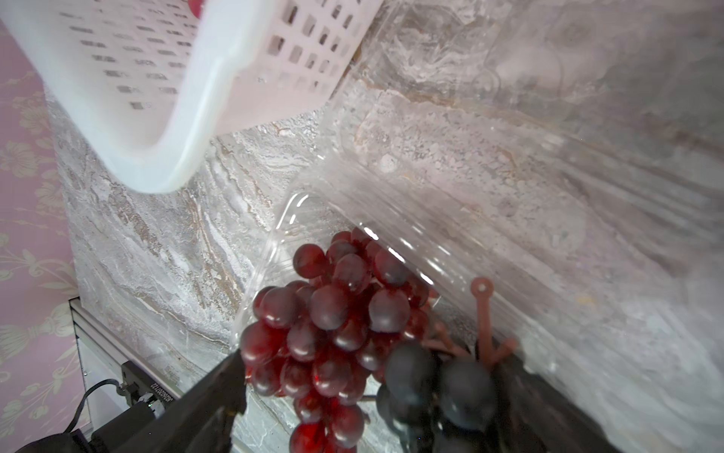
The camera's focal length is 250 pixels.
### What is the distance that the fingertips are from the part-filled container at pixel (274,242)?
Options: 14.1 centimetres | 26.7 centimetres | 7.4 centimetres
14.1 centimetres

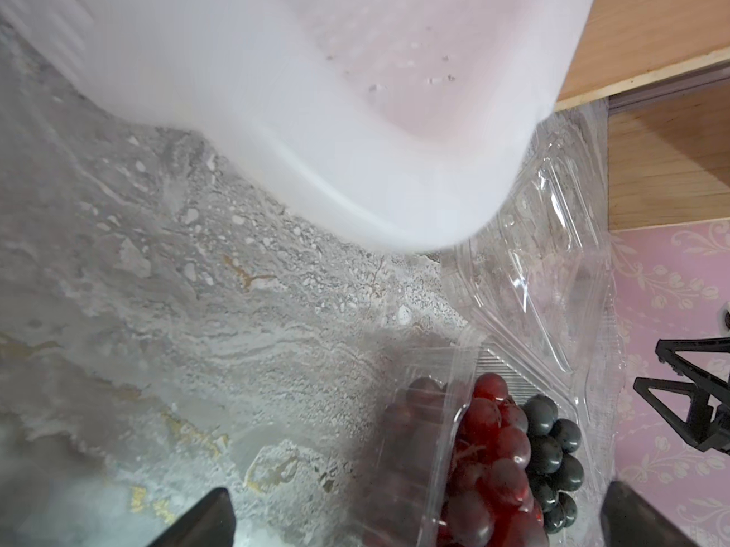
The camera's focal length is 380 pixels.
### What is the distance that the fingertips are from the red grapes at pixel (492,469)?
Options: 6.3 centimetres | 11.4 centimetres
6.3 centimetres

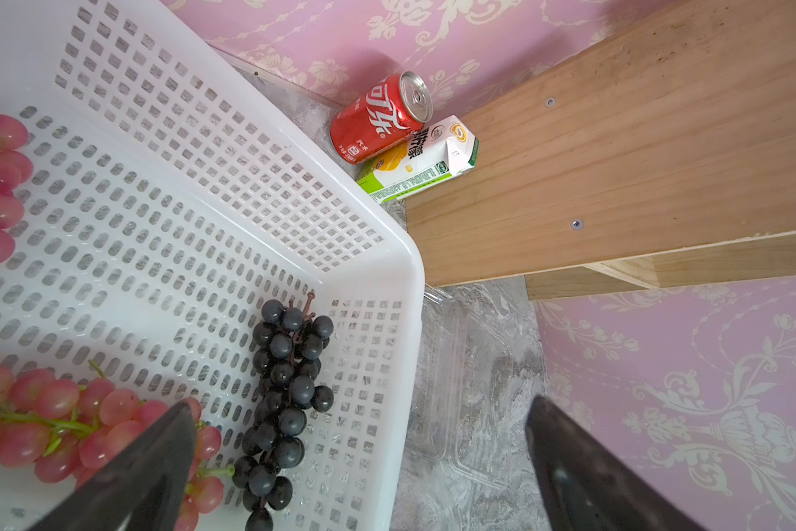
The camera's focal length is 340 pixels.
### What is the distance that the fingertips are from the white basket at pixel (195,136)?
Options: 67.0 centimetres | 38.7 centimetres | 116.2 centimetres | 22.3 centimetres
22.3 centimetres

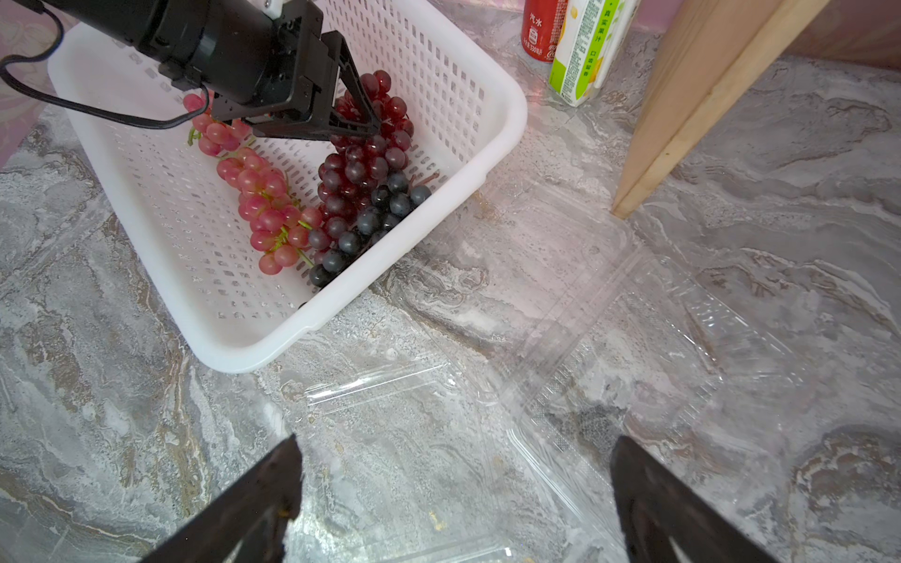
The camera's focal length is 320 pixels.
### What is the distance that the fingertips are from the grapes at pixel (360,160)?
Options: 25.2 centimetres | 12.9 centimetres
25.2 centimetres

